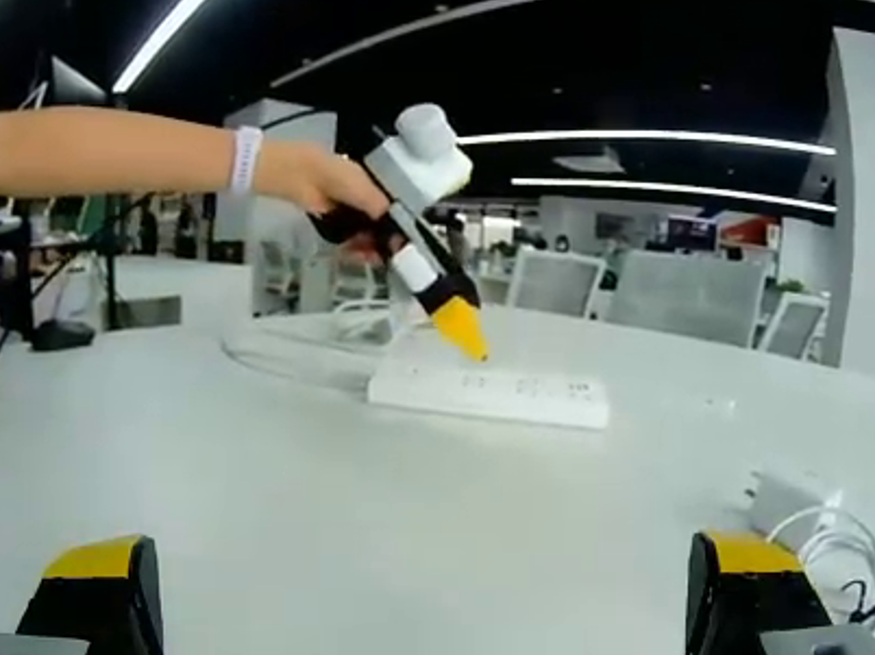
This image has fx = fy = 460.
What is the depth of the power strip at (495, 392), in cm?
40.0
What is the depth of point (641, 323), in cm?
118.3
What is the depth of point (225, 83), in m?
4.208
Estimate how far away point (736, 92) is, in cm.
283.6
